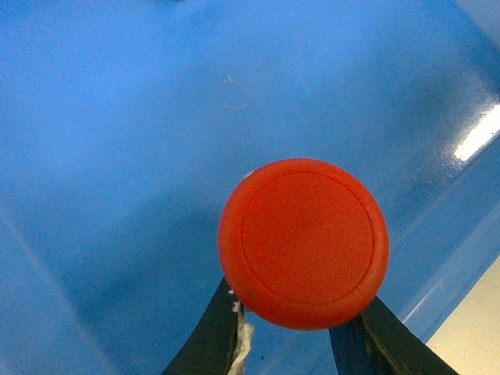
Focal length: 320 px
### Is the red button small enough across to fit a 0.09 metres opening? Return a boolean.
true

### What's the distance from my viewpoint to the red button? Reply in plain English.
The depth is 0.070 metres.

